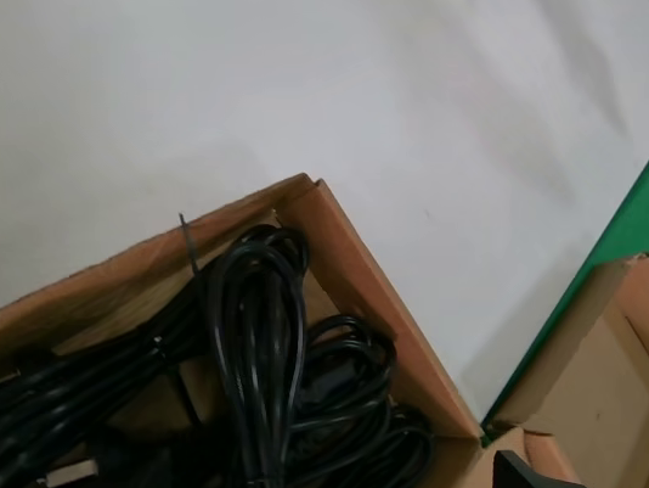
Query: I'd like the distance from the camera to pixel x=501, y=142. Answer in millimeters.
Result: 456
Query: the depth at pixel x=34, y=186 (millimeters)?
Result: 234
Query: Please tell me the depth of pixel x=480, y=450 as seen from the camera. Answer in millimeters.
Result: 272
